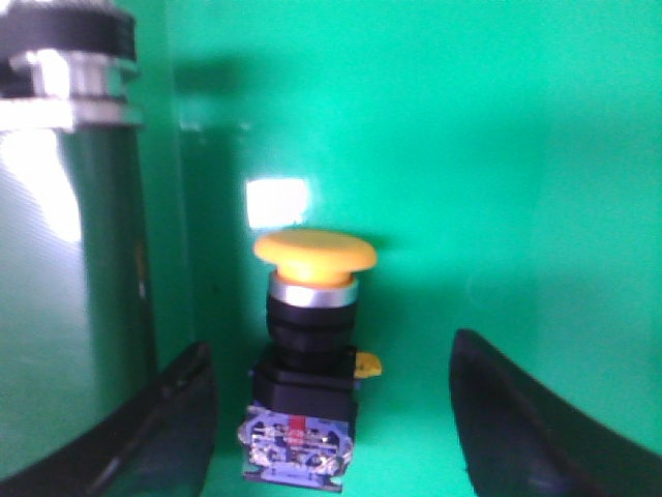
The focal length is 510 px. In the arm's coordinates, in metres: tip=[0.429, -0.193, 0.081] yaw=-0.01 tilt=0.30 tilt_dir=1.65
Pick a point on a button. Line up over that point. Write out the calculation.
Button: at (311, 312)
Spot straight below the gripper: (342, 334)
Error right in the image ≈ -0.009 m
Error up in the image ≈ 0.008 m
Image right, in the arm's axes = (cos(yaw), sin(yaw)) = (cos(-0.01), sin(-0.01)) = (1.000, -0.010)
Image up, in the arm's axes = (-sin(yaw), cos(yaw)) = (0.010, 1.000)
Move = error right · image right + error up · image up = -0.009 · (1.000, -0.010) + 0.008 · (0.010, 1.000) = (-0.009, 0.008) m
Target = tip + move = (0.429, -0.193) + (-0.009, 0.008) = (0.420, -0.185) m
Length of the move = √((-0.009)² + 0.008²) = 0.012 m
Lined up before the move (within 0.02 m)? 0.012 < 0.02, so yes
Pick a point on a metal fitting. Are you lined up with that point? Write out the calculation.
Metal fitting: at (62, 61)
Spot straight below the gripper: (342, 334)
Error right in the image ≈ -0.059 m
Error up in the image ≈ 0.070 m
Image right, in the arm's axes = (cos(yaw), sin(yaw)) = (cos(-0.01), sin(-0.01)) = (1.000, -0.010)
Image up, in the arm's axes = (-sin(yaw), cos(yaw)) = (0.010, 1.000)
Move = error right · image right + error up · image up = -0.059 · (1.000, -0.010) + 0.070 · (0.010, 1.000) = (-0.058, 0.071) m
Target = tip + move = (0.429, -0.193) + (-0.058, 0.071) = (0.371, -0.122) m
Length of the move = √((-0.058)² + 0.071²) = 0.092 m
Lined up (within 0.02 m)? 0.092 ≥ 0.02, so no
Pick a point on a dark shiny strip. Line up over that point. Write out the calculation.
Dark shiny strip: at (114, 264)
Spot straight below the gripper: (342, 334)
Error right in the image ≈ -0.052 m
Error up in the image ≈ 0.026 m
Image right, in the arm's axes = (cos(yaw), sin(yaw)) = (cos(-0.01), sin(-0.01)) = (1.000, -0.010)
Image up, in the arm's axes = (-sin(yaw), cos(yaw)) = (0.010, 1.000)
Move = error right · image right + error up · image up = -0.052 · (1.000, -0.010) + 0.026 · (0.010, 1.000) = (-0.052, 0.027) m
Target = tip + move = (0.429, -0.193) + (-0.052, 0.027) = (0.377, -0.166) m
Length of the move = √((-0.052)² + 0.027²) = 0.059 m
Lined up before the move (within 0.02 m)? 0.059 ≥ 0.02, so no
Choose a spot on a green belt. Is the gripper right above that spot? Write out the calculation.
Green belt: at (497, 155)
Spot straight below the gripper: (342, 334)
Error right in the image ≈ 0.053 m
Error up in the image ≈ 0.055 m
Image right, in the arm's axes = (cos(yaw), sin(yaw)) = (cos(-0.01), sin(-0.01)) = (1.000, -0.010)
Image up, in the arm's axes = (-sin(yaw), cos(yaw)) = (0.010, 1.000)
Move = error right · image right + error up · image up = 0.053 · (1.000, -0.010) + 0.055 · (0.010, 1.000) = (0.054, 0.054) m
Target = tip + move = (0.429, -0.193) + (0.054, 0.054) = (0.483, -0.139) m
Length of the move = √(0.054² + 0.054²) = 0.076 m
Lined up (within 0.02 m)? 0.076 ≥ 0.02, so no
